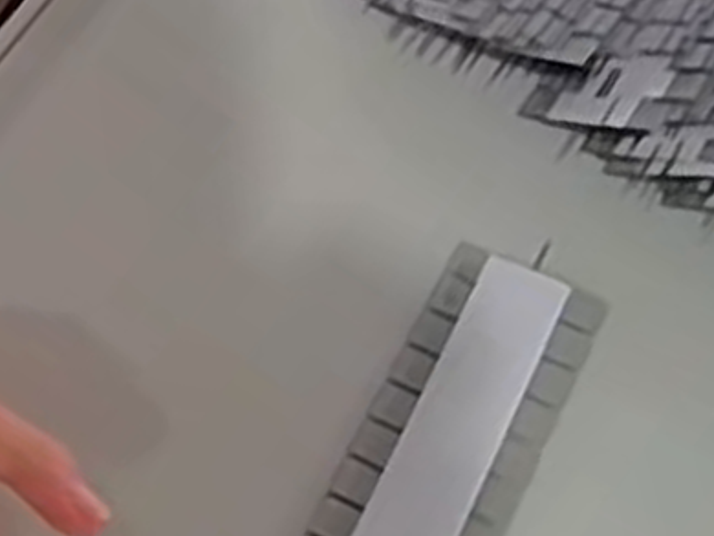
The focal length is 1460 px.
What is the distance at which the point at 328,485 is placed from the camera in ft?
1.053

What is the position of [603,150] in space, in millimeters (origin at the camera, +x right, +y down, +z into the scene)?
(61, -29, 369)

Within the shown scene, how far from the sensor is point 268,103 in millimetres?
375

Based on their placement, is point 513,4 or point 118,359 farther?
point 513,4

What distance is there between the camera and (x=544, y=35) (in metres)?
0.368

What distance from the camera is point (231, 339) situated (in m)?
0.337

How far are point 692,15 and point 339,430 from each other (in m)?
0.137

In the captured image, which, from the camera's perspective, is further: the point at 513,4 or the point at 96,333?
the point at 513,4

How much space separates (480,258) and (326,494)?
0.071 m

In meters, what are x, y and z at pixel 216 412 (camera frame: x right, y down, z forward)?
(-0.032, 0.033, 0.328)

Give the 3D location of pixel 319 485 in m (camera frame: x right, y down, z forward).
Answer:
(-0.008, 0.048, 0.321)

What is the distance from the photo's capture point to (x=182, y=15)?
0.387 m

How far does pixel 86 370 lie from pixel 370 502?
72 millimetres

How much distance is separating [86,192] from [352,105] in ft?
0.232

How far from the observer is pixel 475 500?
321 millimetres

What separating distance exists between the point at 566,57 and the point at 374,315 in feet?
0.268

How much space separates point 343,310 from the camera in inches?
13.48

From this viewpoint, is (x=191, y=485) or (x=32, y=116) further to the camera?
(x=32, y=116)

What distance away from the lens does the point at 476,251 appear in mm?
354

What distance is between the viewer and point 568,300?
1.142 feet

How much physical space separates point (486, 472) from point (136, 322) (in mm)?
87
